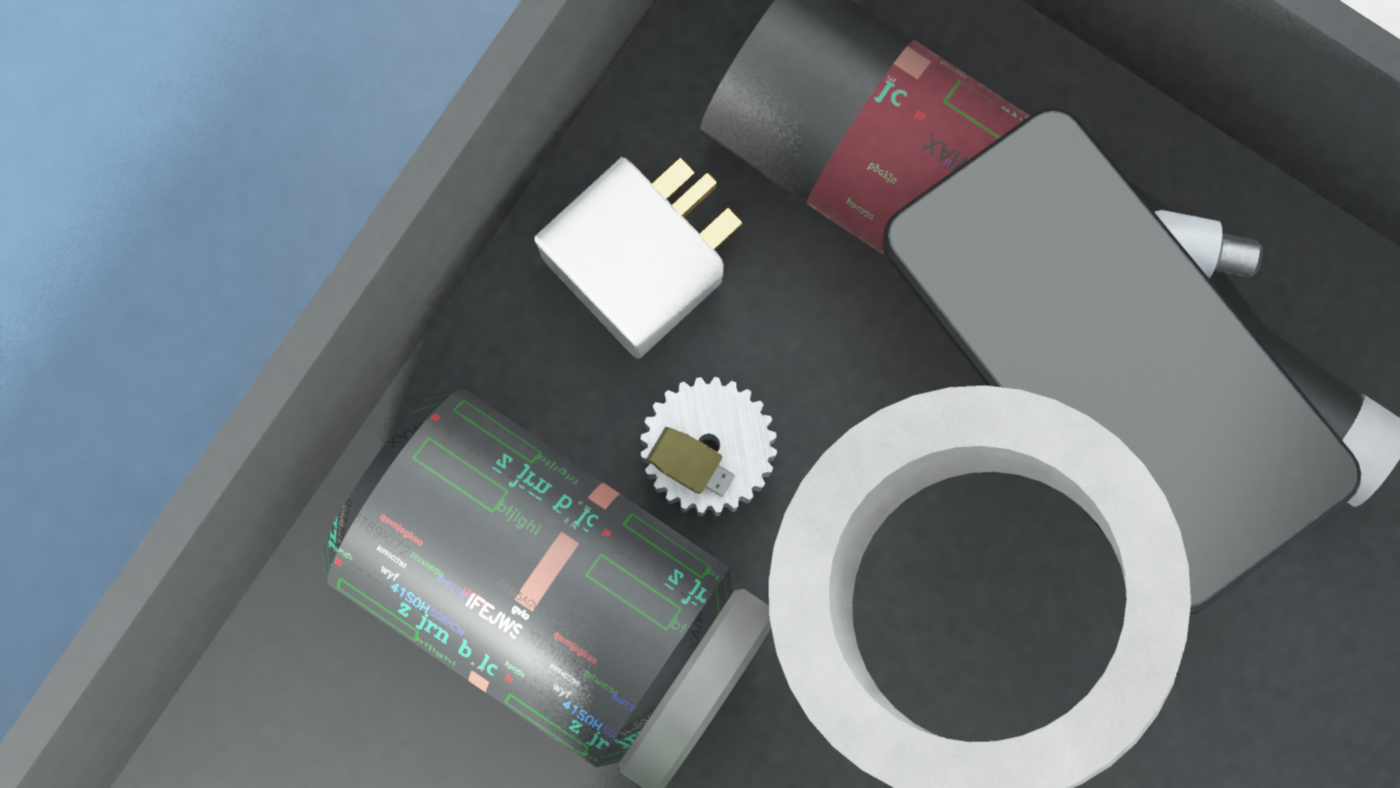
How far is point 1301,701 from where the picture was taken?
70.6cm

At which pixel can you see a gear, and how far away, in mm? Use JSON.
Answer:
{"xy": [721, 426], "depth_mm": 694}

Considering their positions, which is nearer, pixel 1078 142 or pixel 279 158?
pixel 1078 142

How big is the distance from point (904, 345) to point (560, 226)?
120 mm

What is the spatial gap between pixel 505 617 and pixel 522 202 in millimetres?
151

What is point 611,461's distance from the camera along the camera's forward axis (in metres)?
0.71

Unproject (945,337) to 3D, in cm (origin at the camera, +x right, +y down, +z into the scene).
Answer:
(7.9, -1.8, 71.9)

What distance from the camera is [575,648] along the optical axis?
2.090ft

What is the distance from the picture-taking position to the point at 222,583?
0.67 m

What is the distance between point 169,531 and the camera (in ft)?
1.95

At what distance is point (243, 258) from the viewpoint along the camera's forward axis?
72.3 centimetres

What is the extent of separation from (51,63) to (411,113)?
118 millimetres

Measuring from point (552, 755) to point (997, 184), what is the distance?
22.6 centimetres

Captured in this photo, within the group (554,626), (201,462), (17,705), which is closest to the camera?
(201,462)

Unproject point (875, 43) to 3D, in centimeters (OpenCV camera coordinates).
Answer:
(5.3, -10.5, 67.3)

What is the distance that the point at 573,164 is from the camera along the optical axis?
2.376 ft

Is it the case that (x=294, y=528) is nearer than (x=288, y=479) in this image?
No

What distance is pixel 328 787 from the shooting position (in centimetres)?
70.1
